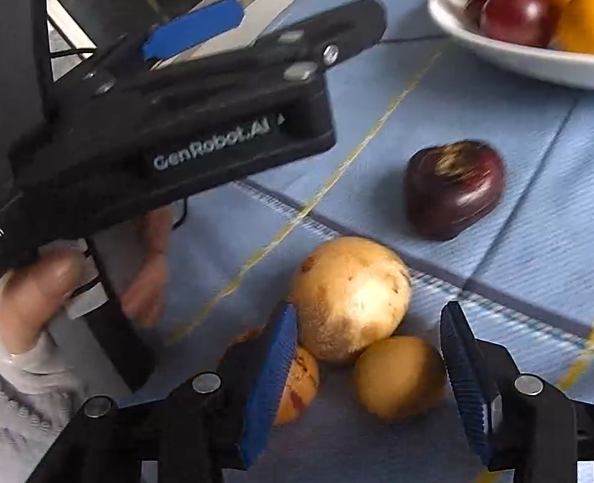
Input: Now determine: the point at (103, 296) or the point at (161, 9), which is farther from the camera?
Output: the point at (161, 9)
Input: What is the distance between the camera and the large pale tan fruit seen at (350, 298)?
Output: 124 mm
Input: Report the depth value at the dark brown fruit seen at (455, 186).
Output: 138 mm
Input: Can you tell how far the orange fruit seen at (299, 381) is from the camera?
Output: 125 mm
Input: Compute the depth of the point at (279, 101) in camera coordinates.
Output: 80 mm
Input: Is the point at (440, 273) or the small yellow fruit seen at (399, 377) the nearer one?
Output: the small yellow fruit seen at (399, 377)
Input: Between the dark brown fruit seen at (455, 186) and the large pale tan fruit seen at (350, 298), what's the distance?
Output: 60 mm
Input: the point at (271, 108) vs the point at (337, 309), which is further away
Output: the point at (337, 309)
